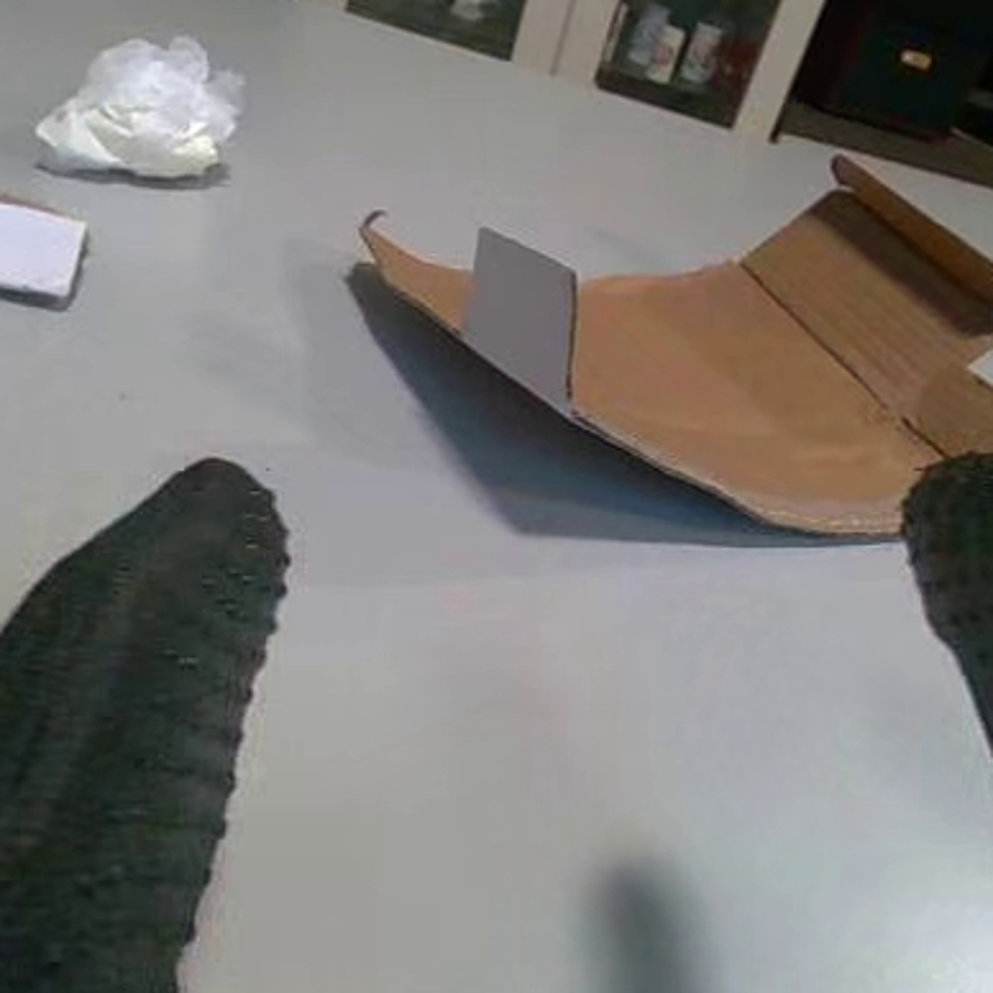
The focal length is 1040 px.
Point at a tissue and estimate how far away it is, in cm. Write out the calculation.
Location: (149, 111)
Opposite edges: (57, 107), (241, 107)
Size in the image = 241 - 57 = 184 px
Actual size ≈ 5.9 cm
Depth = focal length * actual size / size in the image = 1040 * 5.9 / 184 = 33.3 cm
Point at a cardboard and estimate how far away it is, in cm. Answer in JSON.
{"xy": [794, 377], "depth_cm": 33.9}
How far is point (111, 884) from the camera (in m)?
0.06
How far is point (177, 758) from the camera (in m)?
0.07
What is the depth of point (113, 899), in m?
0.06
